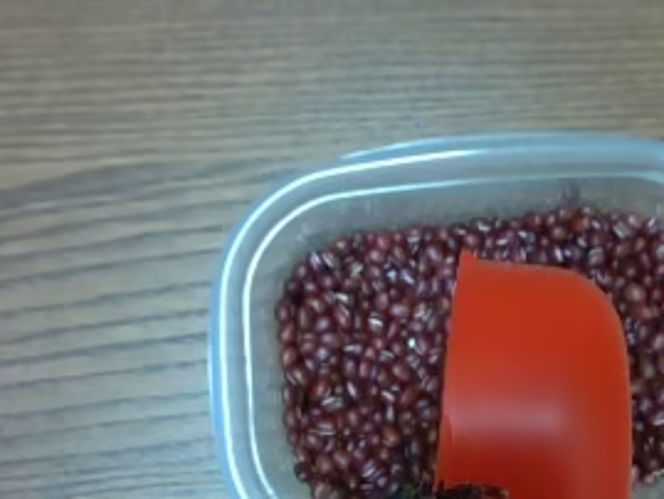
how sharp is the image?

a bit soft and blurry

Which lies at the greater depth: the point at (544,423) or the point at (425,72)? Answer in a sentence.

The point at (425,72) is further away.

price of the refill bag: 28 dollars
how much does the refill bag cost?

the refill bag costs 28 dollars.

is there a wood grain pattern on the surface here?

yes, the surface has a wood grain pattern.

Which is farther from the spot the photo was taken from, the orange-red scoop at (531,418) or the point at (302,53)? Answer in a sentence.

The point at (302,53) sits farther back.

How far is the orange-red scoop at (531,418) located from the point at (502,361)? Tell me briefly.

About 10 mm apart.

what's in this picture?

a clear plastic container of small dark red beans with a red scoop in it, sitting on a wood-look surface.

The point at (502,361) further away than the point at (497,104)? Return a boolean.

False

